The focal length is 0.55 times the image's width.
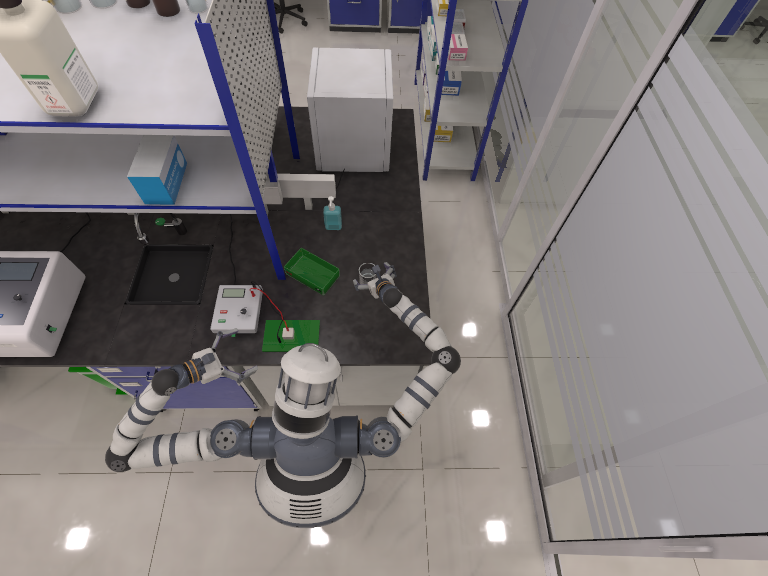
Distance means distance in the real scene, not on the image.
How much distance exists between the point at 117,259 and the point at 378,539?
1724 millimetres

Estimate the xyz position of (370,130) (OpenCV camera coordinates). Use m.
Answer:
(-0.060, -0.705, 1.942)

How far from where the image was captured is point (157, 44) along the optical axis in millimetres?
1381

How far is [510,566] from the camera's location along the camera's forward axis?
200.7cm

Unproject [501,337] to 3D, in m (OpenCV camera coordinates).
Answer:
(0.706, 0.297, 2.606)

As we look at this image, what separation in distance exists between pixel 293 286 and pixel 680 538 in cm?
149.7

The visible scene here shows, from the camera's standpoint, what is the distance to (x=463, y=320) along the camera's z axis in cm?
265.6

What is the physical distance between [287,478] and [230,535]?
3.572 feet

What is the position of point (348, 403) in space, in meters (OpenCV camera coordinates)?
(-0.184, 0.598, 2.246)

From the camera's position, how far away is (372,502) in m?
2.123

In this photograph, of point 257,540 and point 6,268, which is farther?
point 257,540

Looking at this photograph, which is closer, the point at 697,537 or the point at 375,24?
the point at 697,537

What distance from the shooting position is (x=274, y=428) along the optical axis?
122.5 centimetres

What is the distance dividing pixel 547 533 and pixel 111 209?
7.373 feet

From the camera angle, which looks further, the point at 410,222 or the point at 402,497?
the point at 402,497

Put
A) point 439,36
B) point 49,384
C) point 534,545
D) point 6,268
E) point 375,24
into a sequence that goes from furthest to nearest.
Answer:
1. point 375,24
2. point 439,36
3. point 49,384
4. point 534,545
5. point 6,268

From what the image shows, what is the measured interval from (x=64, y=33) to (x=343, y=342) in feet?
4.021

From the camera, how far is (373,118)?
1888 millimetres

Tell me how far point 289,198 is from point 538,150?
1.283m

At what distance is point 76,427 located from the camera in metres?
2.253

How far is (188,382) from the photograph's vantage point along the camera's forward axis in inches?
46.06

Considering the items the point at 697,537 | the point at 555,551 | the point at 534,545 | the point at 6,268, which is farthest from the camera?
the point at 534,545

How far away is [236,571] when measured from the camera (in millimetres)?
1959
